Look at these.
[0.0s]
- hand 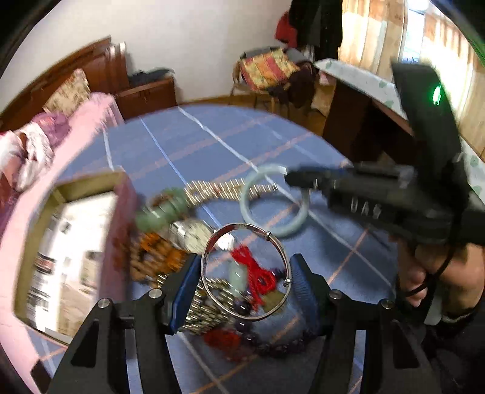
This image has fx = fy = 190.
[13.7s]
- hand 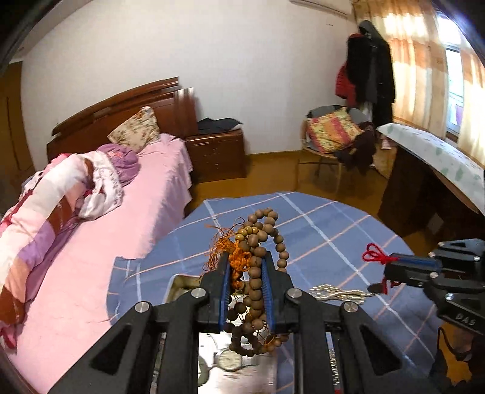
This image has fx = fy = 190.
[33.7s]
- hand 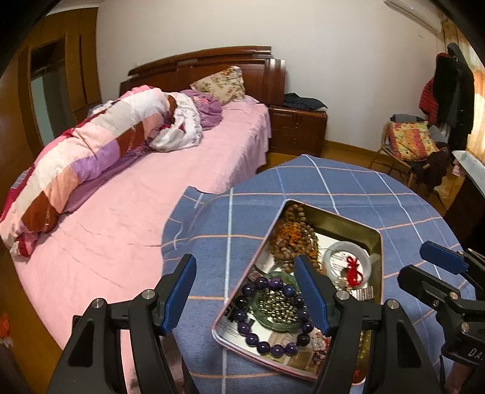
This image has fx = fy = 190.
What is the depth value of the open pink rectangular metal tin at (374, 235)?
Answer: 21.0 centimeters
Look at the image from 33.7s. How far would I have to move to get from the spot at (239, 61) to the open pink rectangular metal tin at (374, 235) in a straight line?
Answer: 186.3 centimeters
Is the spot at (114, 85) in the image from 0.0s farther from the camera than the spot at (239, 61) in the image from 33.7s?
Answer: No
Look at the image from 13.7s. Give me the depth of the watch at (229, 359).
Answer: 18.6 centimeters
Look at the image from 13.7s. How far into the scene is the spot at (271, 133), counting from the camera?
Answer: 203.9 centimeters
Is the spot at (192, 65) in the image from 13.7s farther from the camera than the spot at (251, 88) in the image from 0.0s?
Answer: Yes
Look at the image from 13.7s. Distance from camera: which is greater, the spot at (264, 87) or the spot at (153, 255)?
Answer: The spot at (264, 87)
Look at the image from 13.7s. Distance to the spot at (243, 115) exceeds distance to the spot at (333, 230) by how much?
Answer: 148.6 centimeters
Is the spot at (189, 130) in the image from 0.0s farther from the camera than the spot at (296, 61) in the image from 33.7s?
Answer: No
